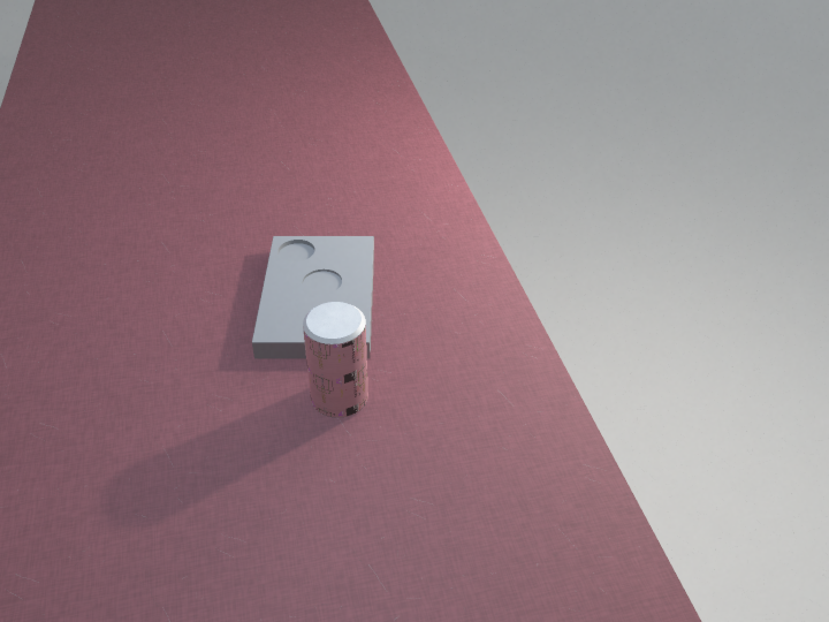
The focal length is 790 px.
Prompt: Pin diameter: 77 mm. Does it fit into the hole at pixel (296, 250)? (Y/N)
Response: N

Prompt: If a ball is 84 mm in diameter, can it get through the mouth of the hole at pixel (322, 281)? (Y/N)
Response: N

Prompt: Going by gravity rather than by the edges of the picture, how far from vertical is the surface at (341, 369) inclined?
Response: 0°

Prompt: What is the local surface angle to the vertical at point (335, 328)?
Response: 90°

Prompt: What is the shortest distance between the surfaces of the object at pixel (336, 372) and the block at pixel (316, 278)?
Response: 31 mm

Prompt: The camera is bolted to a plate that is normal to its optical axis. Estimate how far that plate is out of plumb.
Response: 41°

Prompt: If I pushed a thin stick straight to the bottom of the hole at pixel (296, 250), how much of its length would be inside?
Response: 7 mm

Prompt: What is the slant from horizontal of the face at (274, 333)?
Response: 0°

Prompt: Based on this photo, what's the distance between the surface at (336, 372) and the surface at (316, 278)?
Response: 234 mm

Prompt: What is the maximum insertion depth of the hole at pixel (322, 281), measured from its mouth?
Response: 4 mm

